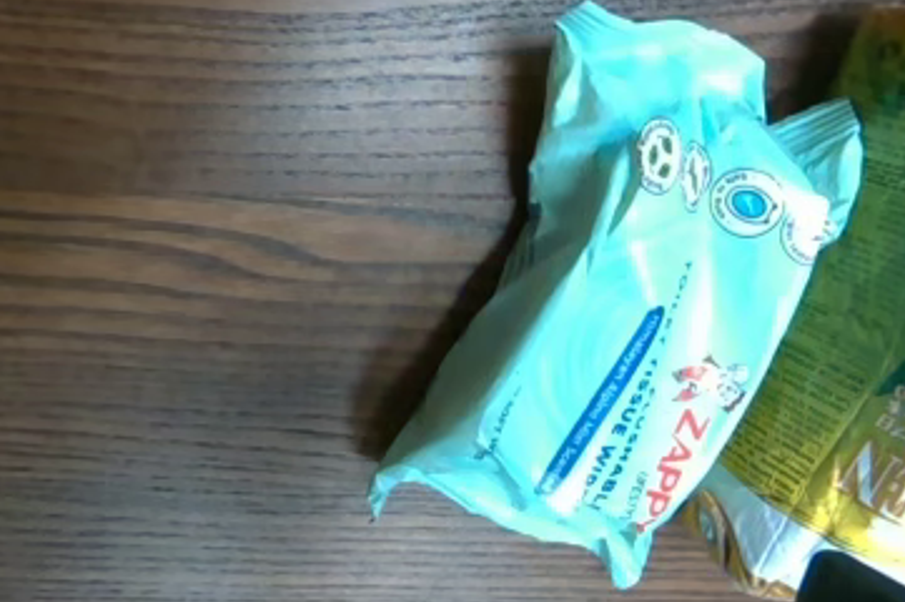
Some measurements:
Depth-wise, along the approach, the teal packet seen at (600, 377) lies in front of the fingers by 3.1 in.
To be in line with the teal packet, the fingertips should slide 2.1 in to the right.
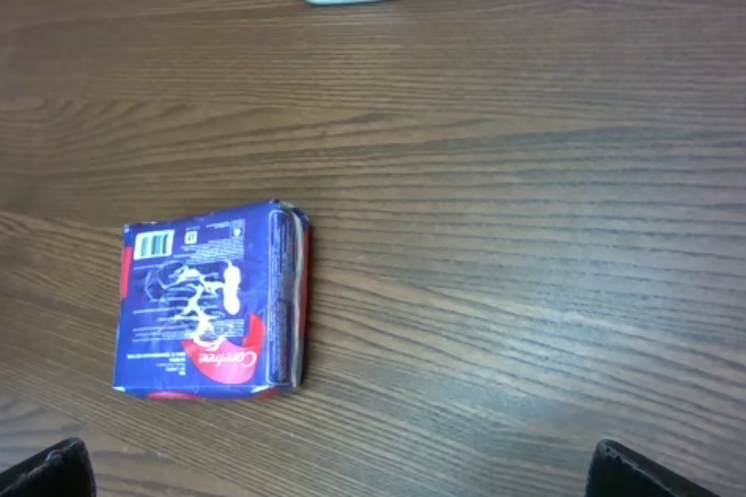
Depth-wise, along the approach, the blue packet lies in front of the fingers by 8.9 in.
To be in line with the small barcode, the fingertips should slide 4.9 in to the left.
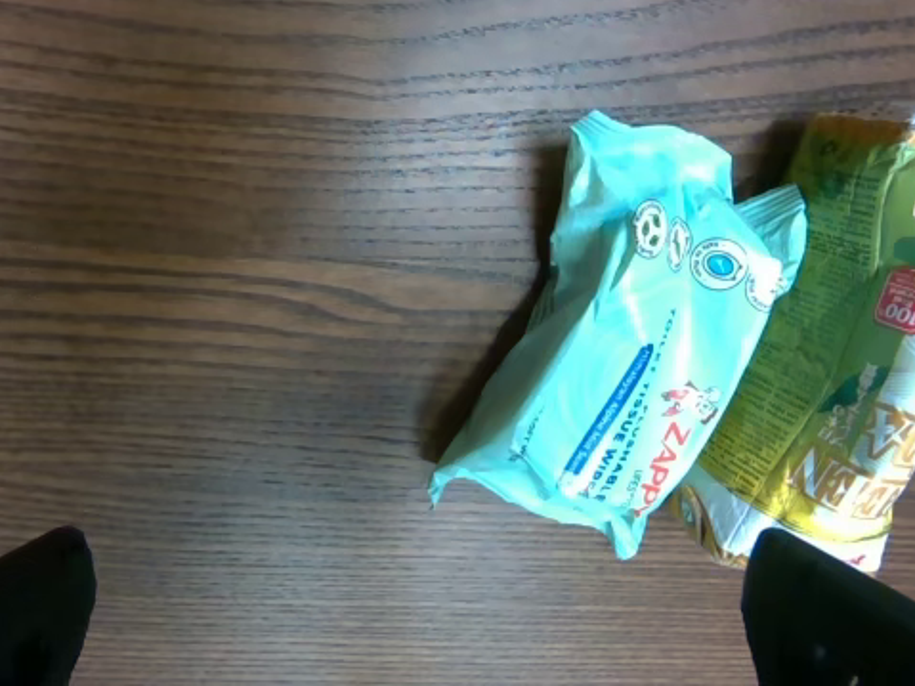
Depth-wise, along the approach, the teal packet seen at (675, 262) lies in front of the fingers by 3.2 in.
To be in line with the teal packet, the fingertips should slide 2.7 in to the right.
